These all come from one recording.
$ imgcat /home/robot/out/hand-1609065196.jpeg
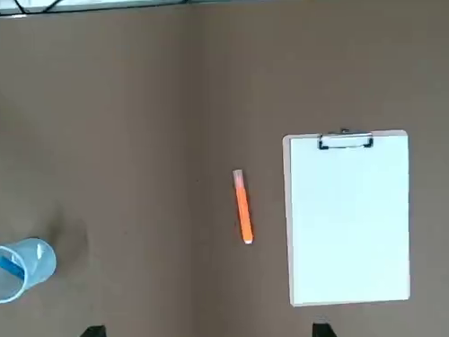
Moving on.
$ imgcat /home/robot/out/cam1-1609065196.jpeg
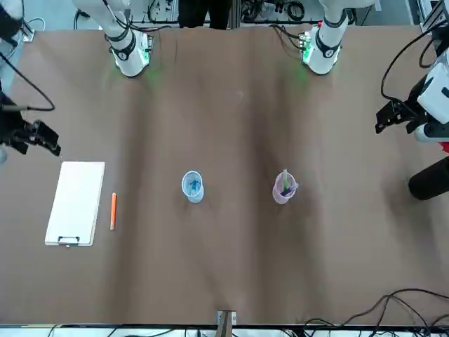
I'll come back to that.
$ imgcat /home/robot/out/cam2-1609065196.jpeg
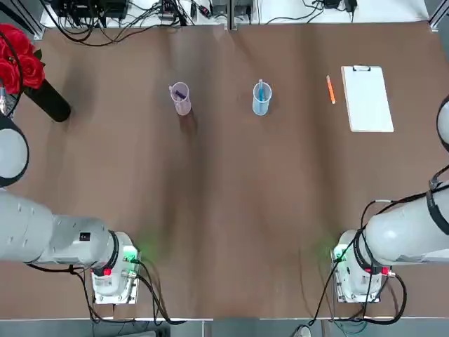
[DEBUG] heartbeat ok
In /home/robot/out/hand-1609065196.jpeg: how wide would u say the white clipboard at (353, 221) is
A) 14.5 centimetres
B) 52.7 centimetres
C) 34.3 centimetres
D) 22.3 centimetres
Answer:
D
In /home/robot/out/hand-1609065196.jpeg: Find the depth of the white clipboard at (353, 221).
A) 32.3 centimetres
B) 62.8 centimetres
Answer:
B
